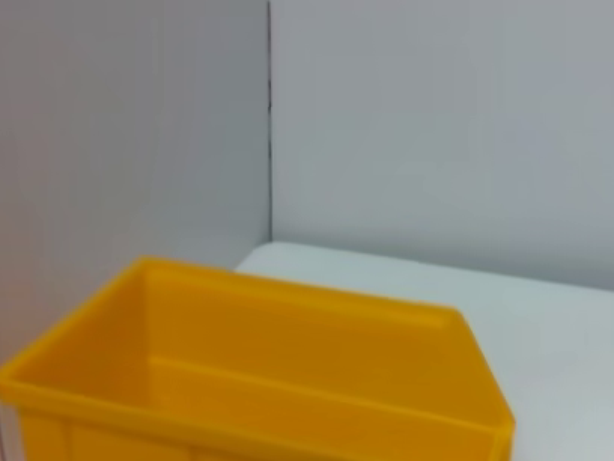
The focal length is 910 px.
Input: In this picture, how far from the camera is the trash can at 246,412, in cm?
Output: I'd say 52.3 centimeters.
Input: I'm wondering how far the trash can at 246,412 is from pixel 527,65. Give it in cm.
Output: My estimate is 40.6 centimeters.
Input: Tell me the distance between the camera and pixel 89,286. Give it in cm.
Output: 57.8 centimeters or so.
Input: distance camera pixel 405,252
Give it in cm.
Output: 86.1 centimeters.
